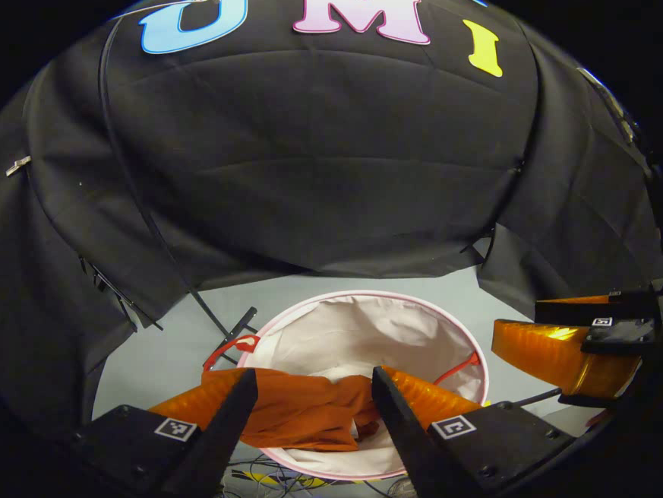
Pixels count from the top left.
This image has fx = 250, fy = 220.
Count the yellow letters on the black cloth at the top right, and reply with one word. One
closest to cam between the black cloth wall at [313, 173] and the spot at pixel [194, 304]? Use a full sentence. Of the spot at pixel [194, 304] and the black cloth wall at [313, 173], the one nearer the lens is the black cloth wall at [313, 173].
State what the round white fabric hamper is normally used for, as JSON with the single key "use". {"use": "holding laundry"}
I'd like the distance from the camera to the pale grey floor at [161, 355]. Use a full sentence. Seen from the camera, the pale grey floor at [161, 355] lies at a depth of 73.9 cm.
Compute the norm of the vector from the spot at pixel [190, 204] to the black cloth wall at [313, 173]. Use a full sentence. The distance from the spot at pixel [190, 204] to the black cloth wall at [313, 173] is 35.3 cm.
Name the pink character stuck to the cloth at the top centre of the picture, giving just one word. M
